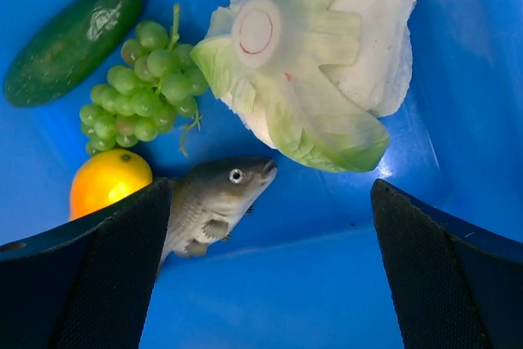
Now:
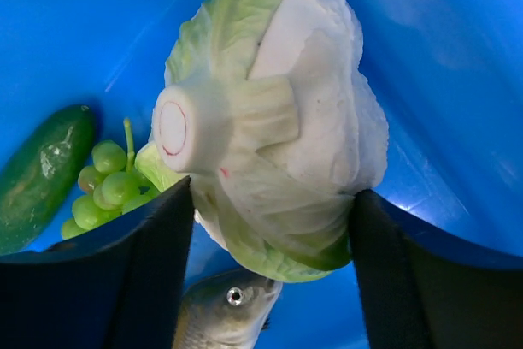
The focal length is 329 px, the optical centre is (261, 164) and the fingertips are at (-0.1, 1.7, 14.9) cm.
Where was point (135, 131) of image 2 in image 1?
[180, 17]
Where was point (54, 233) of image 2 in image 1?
[82, 94]
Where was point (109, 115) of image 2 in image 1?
out of view
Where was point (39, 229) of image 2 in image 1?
[71, 86]
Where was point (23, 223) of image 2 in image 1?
[60, 77]
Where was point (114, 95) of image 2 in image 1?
out of view
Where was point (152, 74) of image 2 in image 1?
out of view
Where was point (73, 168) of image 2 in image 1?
[115, 38]
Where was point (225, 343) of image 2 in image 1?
[217, 212]
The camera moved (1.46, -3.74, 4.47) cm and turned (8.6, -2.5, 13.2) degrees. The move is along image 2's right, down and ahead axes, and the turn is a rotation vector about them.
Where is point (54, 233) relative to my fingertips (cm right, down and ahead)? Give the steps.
Same point in image 1: (82, 94)
Lens distortion: small
Corrected for the turn = (82, 94) rotated by (-8.6, 2.5, -13.2) degrees = (97, 184)
Disparity in y = 184 - 233 = -49 px
Pixels from centre = 184 - 164 = 20 px
Depth = (focal length × move down - pixels from centre × move ahead) / disparity = (329 × (-3.74) - 20 × 4.47) / (-49) = (-1230.46 - 89.4) / (-49) = -1319.86 / (-49) = 26.9 cm
Right of the camera ≈ -17.1 cm
Down from the camera ≈ 5.7 cm
From the fingertips = (right, down, depth) - fingertips = (-17.1, 5.7, 26.9) - (-0.1, 1.7, 14.9) = (-17.0, 4.0, 12.0) cm
Is that point where the fingertips would close? no
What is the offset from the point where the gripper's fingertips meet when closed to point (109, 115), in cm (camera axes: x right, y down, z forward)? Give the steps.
Same point in image 1: out of view, so can't triangulate
Depth by eye ≈ 23.6 cm
Right of the camera = (x - centre x) × depth / focal length = (109 - 261) × 23.6 / 329 = -10.9 cm
Down from the camera = (y - centre y) × depth / focal length = (115 - 164) × 23.6 / 329 = -3.5 cm
From the fingertips = (right, down, depth) - fingertips = (-10.9, -3.5, 23.6) - (-0.1, 1.7, 14.9) = (-10.8, -5.2, 8.7) cm
Is that point where the fingertips would close? no
